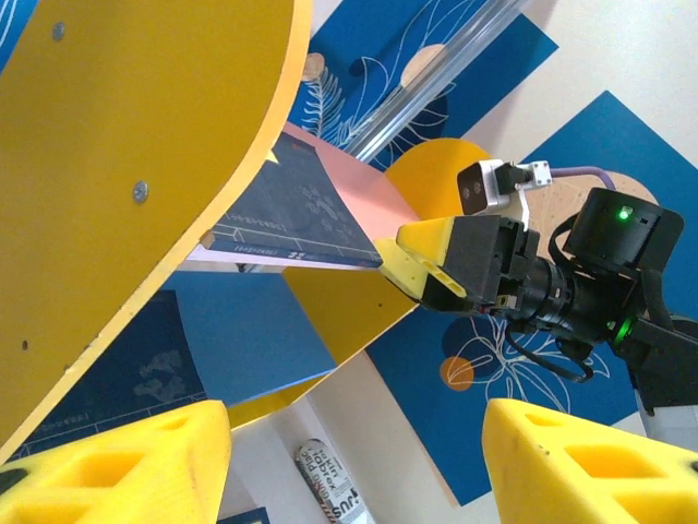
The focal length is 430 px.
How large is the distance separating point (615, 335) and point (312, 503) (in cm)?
54.4

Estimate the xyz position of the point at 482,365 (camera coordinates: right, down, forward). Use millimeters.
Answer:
(233, 182, 749)

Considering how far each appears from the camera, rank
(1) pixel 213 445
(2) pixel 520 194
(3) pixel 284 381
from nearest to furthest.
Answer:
(1) pixel 213 445
(2) pixel 520 194
(3) pixel 284 381

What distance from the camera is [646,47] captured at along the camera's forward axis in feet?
2.16

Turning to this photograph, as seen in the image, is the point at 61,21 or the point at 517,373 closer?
the point at 61,21

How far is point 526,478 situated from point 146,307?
1.481 feet

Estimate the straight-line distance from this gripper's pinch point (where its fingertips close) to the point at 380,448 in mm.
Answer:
810

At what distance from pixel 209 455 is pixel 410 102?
0.81 metres

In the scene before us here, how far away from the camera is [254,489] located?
618 mm

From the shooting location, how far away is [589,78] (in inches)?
27.29

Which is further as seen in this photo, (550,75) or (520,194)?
(550,75)

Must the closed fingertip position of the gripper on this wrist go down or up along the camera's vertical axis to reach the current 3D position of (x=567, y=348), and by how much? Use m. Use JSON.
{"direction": "down", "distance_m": 0.039}

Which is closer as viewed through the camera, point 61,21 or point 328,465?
point 61,21

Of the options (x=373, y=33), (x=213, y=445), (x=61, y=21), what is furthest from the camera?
(x=373, y=33)

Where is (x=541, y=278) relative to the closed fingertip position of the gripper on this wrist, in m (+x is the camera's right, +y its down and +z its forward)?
(0.145, -0.021, 0.233)

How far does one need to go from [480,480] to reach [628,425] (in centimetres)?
25.5

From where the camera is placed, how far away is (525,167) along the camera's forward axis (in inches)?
13.54

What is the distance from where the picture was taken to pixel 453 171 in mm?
639

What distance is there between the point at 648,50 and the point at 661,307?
0.54m

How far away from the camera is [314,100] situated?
28.33 inches

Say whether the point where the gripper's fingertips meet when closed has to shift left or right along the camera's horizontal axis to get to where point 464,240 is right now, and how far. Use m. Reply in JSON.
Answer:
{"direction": "right", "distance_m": 0.074}

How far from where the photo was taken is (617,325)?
0.34 meters

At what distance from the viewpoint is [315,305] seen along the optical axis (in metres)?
0.76

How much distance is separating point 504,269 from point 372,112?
0.60m

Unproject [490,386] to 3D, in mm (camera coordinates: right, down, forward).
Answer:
(244, 218, 740)

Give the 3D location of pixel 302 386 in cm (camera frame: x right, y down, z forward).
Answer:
(-8.2, 22.0, 75.1)

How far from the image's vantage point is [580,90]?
699 millimetres
